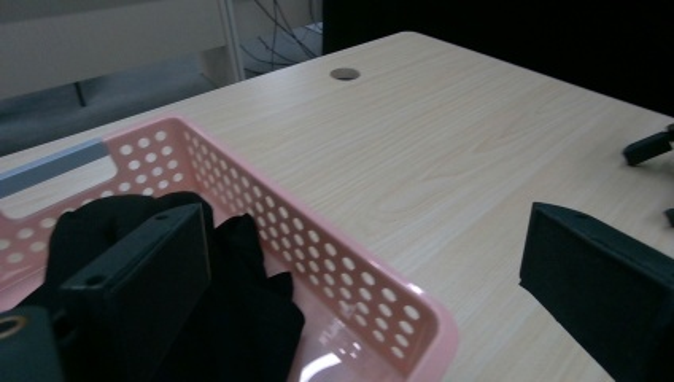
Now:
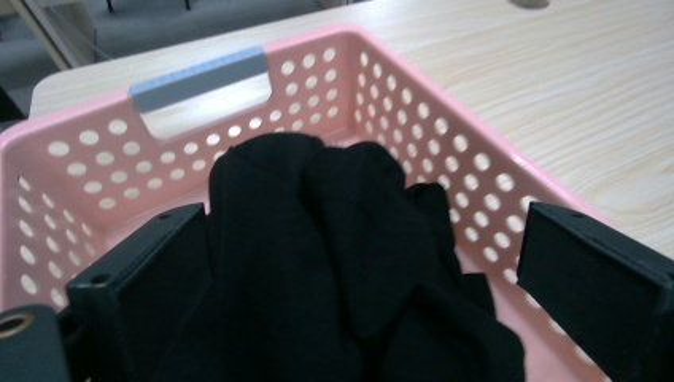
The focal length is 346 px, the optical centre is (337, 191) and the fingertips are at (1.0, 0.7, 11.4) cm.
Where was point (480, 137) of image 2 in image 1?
[264, 186]
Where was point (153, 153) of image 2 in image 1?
[10, 231]
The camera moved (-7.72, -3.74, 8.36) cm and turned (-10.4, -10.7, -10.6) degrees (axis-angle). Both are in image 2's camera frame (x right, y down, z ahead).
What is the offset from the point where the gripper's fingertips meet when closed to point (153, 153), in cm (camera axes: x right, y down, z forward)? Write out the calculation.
Same point in image 1: (10, 231)
Lens distortion: small
Without the rotation = (10, 231) rotated by (10.4, 10.7, 10.6) degrees = (116, 119)
Parallax in x = 116 - 153 = -37 px
Pixels from centre = 116 - 337 = -221 px
Depth = (focal length * move right - pixels from centre * move ahead) / parallax = (346 * (-7.72) - (-221) * 8.36) / (-37) = (-2671.12 - (-1847.56)) / (-37) = -823.56 / (-37) = 22.3 cm
Right of the camera = (x - centre x) * depth / focal length = (153 - 337) * 22.3 / 346 = -11.9 cm
Down from the camera = (y - centre y) * depth / focal length = (153 - 191) * 22.3 / 346 = -2.4 cm
Offset = (right, down, depth) - fingertips = (-11.9, -2.4, 22.3) - (1.0, 0.7, 11.4) = (-12.9, -3.1, 10.9) cm
Between the fingers? no
